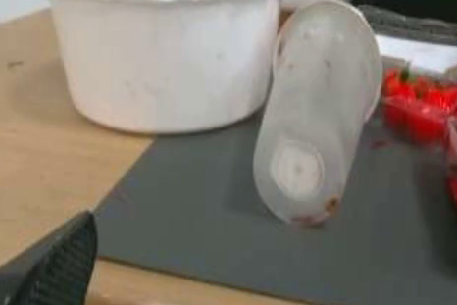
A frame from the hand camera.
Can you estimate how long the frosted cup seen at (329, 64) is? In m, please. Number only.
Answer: 0.147
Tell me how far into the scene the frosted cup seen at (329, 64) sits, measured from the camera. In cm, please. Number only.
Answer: 32.1
